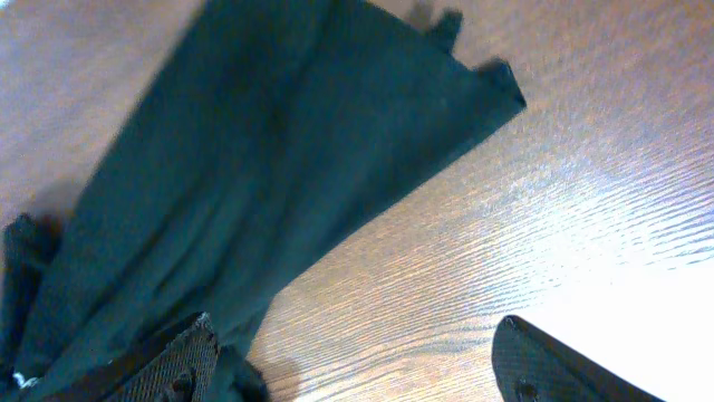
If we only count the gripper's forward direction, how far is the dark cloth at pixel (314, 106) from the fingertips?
Roughly 19.1 cm.
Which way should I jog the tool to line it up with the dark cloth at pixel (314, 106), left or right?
Left.
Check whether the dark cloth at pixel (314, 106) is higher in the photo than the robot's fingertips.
Yes.
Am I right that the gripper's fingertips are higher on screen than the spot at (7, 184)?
No.
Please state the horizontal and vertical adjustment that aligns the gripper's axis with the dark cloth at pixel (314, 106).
3.0 cm to the left, 2.4 cm up.
